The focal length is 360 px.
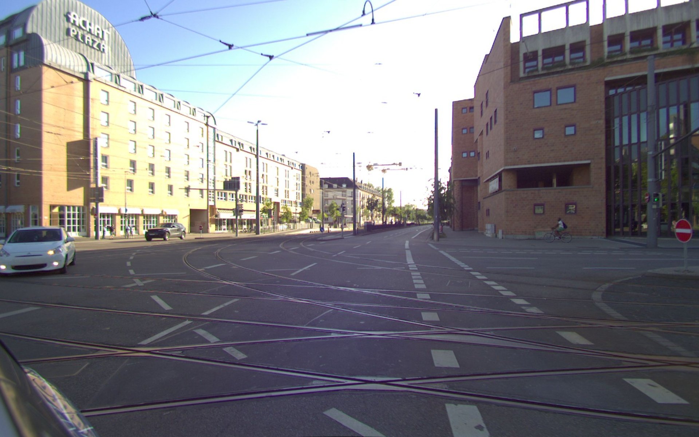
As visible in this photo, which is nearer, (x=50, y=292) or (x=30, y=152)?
(x=50, y=292)

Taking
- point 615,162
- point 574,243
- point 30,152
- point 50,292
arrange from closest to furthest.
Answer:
point 50,292
point 574,243
point 615,162
point 30,152

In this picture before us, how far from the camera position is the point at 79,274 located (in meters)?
11.4

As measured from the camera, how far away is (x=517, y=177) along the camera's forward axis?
37979 millimetres

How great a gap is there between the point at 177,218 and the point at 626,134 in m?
60.4

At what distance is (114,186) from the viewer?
49732mm

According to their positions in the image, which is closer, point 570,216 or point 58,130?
point 570,216

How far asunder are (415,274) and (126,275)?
8683 millimetres

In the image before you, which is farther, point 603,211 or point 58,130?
point 58,130

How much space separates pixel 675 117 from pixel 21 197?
209ft

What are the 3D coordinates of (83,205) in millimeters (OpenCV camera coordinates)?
(-32632, -1365, 45419)

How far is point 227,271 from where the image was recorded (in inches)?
458

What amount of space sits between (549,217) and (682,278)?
25.1 meters

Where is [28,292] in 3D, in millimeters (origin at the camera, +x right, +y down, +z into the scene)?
(-6903, 1608, 7945)

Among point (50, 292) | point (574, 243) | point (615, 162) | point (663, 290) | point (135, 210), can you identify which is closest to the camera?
point (663, 290)

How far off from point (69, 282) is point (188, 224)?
63.5 m

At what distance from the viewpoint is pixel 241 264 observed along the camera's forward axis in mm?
14300

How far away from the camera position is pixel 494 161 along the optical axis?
36.6 m

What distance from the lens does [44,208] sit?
135 feet

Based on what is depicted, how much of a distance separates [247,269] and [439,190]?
3178cm

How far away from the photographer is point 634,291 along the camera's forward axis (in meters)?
7.14

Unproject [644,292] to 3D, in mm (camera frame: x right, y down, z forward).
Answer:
(5765, 1407, 6959)

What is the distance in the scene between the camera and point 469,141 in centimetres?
5931
